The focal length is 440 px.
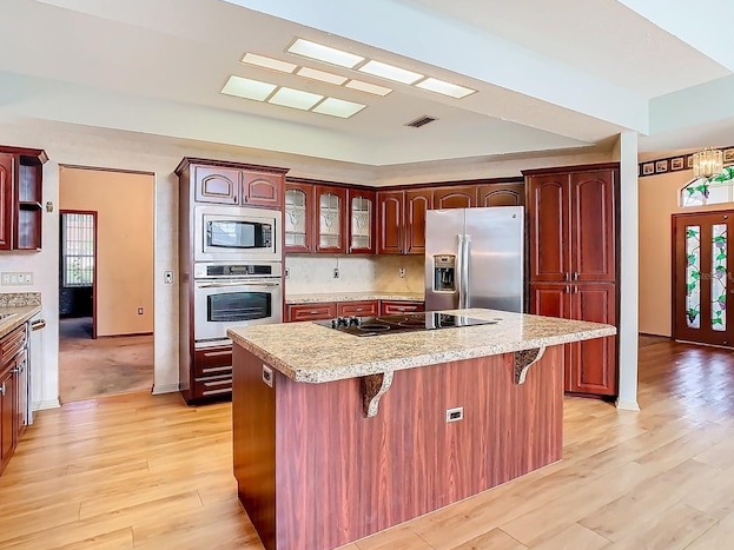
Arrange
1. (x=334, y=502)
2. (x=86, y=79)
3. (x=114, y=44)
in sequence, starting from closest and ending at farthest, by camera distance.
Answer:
(x=334, y=502) < (x=114, y=44) < (x=86, y=79)

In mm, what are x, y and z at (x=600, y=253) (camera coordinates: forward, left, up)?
(3993, -2096, 190)

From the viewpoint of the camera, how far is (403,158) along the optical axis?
5.11m

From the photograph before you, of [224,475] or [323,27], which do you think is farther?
[224,475]

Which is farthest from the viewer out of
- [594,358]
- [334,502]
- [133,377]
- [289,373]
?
[133,377]

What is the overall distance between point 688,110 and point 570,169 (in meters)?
0.95

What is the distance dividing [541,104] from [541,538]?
2665 millimetres

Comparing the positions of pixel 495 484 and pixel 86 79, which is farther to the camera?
pixel 86 79

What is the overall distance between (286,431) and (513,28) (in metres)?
2.57

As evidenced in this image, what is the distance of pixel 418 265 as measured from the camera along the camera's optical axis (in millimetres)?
5528

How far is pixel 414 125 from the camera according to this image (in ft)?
15.0

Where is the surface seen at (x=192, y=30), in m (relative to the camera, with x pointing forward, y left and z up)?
(2.11, 0.83, 1.17)

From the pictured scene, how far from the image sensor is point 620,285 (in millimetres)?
3930

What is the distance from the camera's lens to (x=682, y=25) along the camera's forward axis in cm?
277

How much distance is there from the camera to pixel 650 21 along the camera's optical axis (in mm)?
2557

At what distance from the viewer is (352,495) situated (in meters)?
1.97

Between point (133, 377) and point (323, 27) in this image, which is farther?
point (133, 377)

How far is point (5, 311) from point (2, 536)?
6.65ft

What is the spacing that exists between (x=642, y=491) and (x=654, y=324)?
19.5ft

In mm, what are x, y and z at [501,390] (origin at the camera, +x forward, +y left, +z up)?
(2455, -743, -640)

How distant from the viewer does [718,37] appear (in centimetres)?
308

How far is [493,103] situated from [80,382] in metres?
4.77

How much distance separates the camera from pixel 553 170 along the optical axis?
4.16 metres
